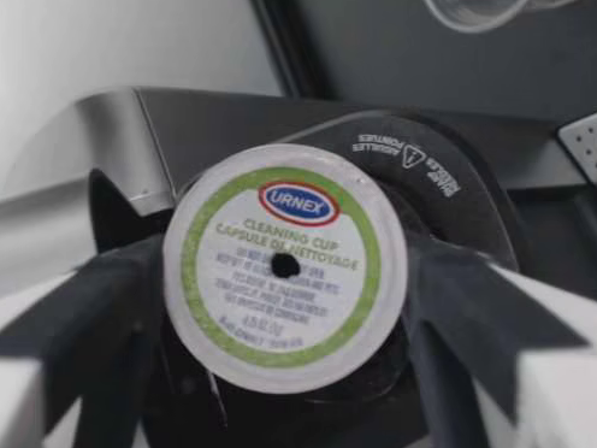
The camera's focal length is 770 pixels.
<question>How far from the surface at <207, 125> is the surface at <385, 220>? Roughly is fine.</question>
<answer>8 in</answer>
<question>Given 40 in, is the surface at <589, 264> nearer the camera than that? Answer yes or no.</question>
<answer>yes</answer>
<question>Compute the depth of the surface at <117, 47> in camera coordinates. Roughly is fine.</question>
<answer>25 in</answer>
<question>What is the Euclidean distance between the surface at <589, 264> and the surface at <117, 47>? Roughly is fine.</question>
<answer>16 in</answer>
